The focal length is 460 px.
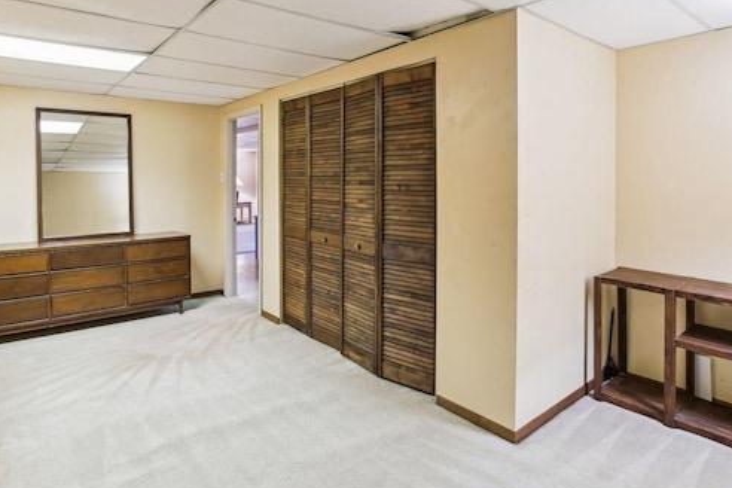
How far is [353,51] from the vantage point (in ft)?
10.3

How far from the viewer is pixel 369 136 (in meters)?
3.34

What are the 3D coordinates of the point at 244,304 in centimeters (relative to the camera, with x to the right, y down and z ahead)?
(-140, 69, 530)

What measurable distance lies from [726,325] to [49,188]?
18.4 feet

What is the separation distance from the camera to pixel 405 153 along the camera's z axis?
3.09 metres

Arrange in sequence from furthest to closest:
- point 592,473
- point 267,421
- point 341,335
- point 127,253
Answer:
point 127,253
point 341,335
point 267,421
point 592,473

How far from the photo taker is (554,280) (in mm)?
2756

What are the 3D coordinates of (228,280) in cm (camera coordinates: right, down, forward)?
(-170, 44, 565)

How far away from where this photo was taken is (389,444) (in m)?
2.50

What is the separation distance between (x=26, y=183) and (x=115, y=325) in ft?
5.24

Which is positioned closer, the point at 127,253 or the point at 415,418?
the point at 415,418

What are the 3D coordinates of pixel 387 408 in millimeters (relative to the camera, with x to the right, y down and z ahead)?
(129, 1014, 2899)

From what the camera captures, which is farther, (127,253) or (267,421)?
(127,253)

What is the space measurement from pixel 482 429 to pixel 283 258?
252 centimetres

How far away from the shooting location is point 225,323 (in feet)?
14.9

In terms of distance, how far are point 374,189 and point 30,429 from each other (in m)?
2.54

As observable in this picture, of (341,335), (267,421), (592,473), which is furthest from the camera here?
(341,335)

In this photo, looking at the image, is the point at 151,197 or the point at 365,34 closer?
the point at 365,34

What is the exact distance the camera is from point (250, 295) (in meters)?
5.78

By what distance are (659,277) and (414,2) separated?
2.26 m

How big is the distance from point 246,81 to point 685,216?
3.49m

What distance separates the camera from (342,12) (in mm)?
2397

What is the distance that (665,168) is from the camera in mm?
3040
